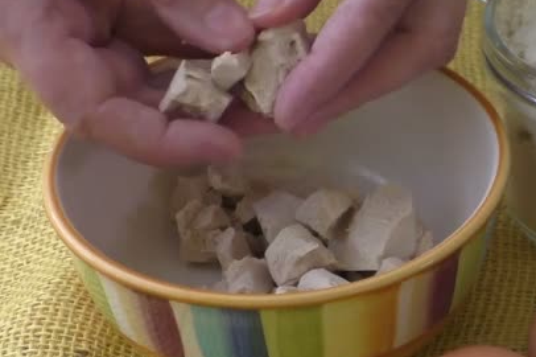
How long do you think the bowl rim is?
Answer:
6 inches
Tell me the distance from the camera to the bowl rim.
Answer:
19 inches
